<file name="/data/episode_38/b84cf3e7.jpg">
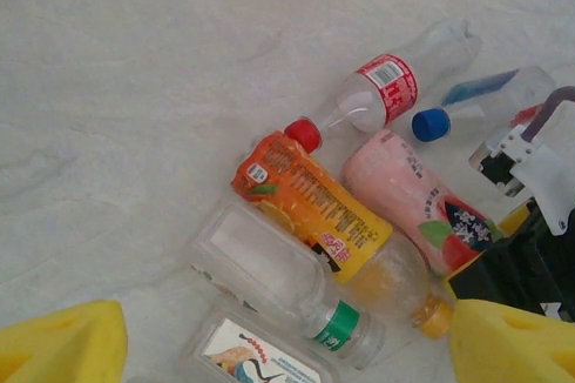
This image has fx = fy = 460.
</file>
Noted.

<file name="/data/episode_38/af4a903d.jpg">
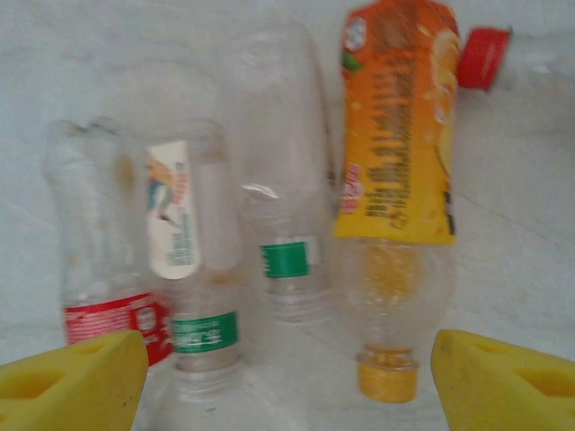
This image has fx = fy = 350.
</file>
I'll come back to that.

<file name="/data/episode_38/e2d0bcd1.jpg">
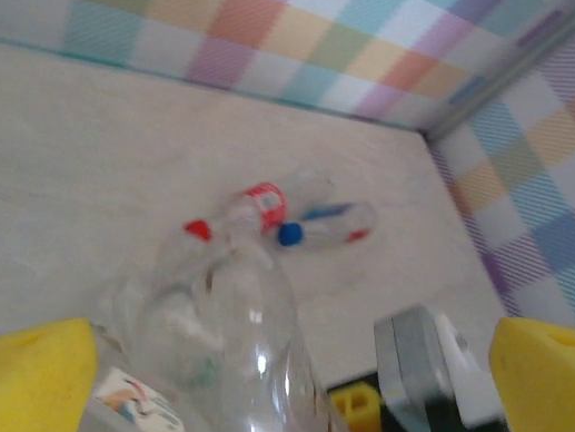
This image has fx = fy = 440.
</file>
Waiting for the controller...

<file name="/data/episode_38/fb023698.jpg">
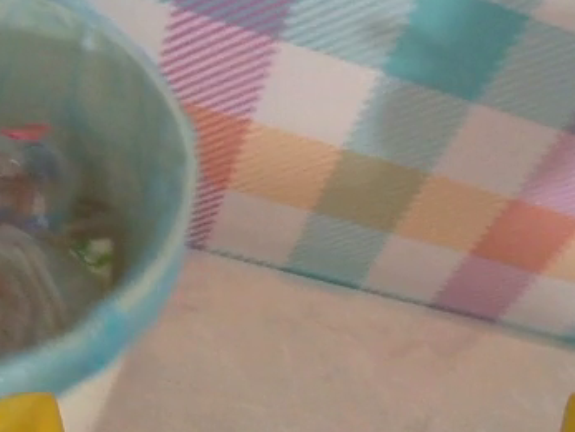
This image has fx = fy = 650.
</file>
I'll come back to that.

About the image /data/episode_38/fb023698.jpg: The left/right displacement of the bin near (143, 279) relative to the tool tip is 6.9 centimetres to the left.
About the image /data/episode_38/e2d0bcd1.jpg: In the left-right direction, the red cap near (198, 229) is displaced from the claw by 10.0 centimetres to the left.
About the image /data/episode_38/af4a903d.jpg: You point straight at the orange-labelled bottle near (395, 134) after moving 5.1 centimetres to the right and 3.4 centimetres up.
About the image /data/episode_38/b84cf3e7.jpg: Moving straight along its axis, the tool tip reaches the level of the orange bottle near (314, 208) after 22.4 centimetres.
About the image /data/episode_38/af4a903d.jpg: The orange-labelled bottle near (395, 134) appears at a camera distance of 16.6 centimetres.
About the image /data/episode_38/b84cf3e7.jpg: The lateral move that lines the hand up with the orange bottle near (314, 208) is 2.3 centimetres to the right.
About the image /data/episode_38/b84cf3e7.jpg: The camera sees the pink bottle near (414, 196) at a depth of 36.9 centimetres.
